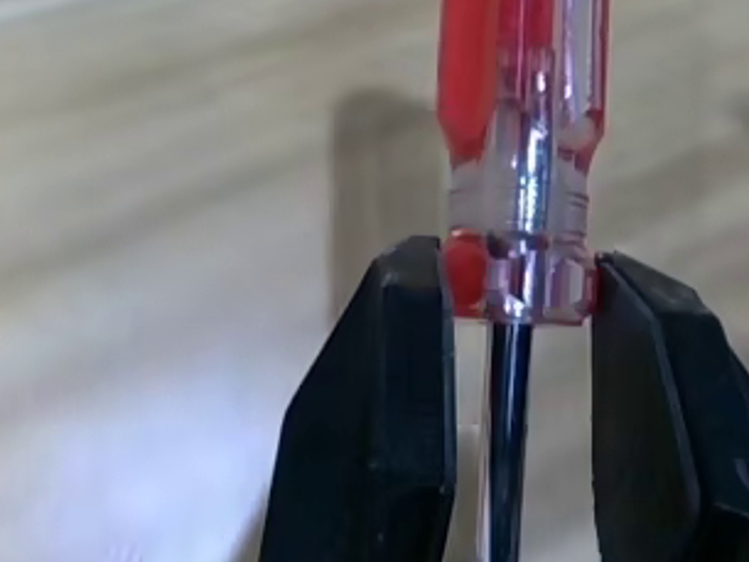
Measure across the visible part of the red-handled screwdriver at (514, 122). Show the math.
Actual size: about 2.0 cm
Opposite edges: (439, 120), (601, 126)
Size in the image = sqrt((601 - 439)^2 + (126 - 120)^2) = 162 px
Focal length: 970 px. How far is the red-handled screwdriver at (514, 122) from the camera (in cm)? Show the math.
Depth = focal length * actual size / size in the image = 970 * 2.0 / 162 = 12.0 cm
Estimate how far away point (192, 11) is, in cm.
21.0
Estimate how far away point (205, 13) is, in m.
0.210
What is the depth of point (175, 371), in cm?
17.0
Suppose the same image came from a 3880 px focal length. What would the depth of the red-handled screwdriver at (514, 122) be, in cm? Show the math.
Depth = focal length * actual size / size in the image = 3880 * 2.0 / 162 = 47.9 cm
